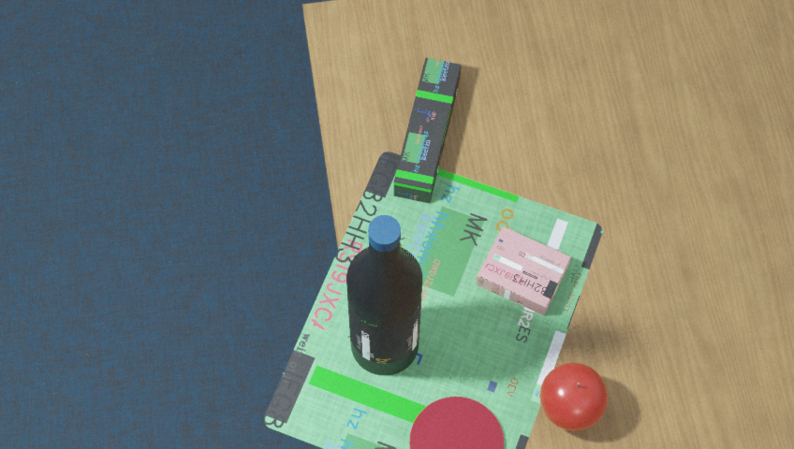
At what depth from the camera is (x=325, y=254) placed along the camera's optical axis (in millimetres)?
2318

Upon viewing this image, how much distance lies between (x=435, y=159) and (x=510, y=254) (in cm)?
14.3

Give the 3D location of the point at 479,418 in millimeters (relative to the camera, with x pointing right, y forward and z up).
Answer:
(90, 1528, -211)

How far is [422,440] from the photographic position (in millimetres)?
1518

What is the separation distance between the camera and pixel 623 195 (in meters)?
1.649

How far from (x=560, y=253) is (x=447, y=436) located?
0.244 metres

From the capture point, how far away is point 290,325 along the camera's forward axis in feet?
7.432

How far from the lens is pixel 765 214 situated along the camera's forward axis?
5.379 ft

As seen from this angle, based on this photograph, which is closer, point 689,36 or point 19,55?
point 689,36

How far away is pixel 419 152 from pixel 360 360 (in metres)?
0.257

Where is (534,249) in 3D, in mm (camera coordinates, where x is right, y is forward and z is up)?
(155, 1590, -28)

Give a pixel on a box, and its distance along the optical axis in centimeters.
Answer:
[427, 131], 164.1 centimeters

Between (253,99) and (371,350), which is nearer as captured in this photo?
(371,350)

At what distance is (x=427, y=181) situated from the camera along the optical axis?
5.291 ft

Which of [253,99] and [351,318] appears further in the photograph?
[253,99]

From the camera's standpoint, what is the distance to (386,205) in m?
1.641

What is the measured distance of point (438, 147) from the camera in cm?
163.2

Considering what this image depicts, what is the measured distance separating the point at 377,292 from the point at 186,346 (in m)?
0.947
